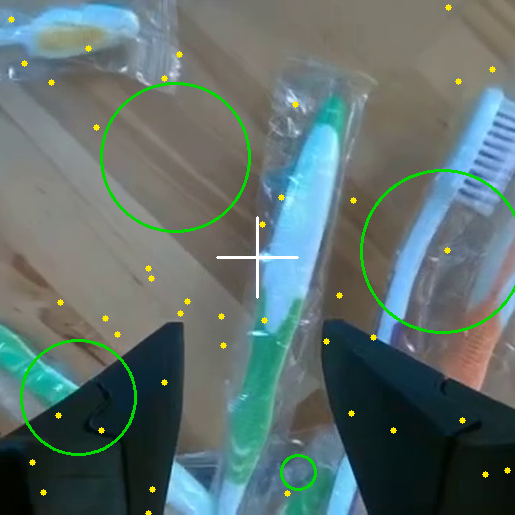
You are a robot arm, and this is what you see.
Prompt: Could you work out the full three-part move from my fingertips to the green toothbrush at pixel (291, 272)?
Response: 1.0 centimetres to the right; 0.7 centimetres up; 2.2 centimetres forward.

